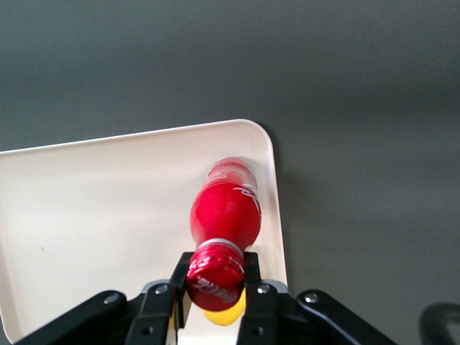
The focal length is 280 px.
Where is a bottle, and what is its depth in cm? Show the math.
Location: (224, 216)
Opposite edges: (192, 233), (256, 236)
Size in pixels = √((256 − 192)² + (236 − 233)²) = 64 px
Real size ≈ 3.8 cm
Distance from the camera = focal length × real size ÷ size in pixels = 280 × 3.8 ÷ 64 = 16.6 cm
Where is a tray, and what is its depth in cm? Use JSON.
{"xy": [101, 208], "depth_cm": 33.2}
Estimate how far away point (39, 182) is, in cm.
33.9
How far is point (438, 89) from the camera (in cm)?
27.4
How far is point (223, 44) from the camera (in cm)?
29.6
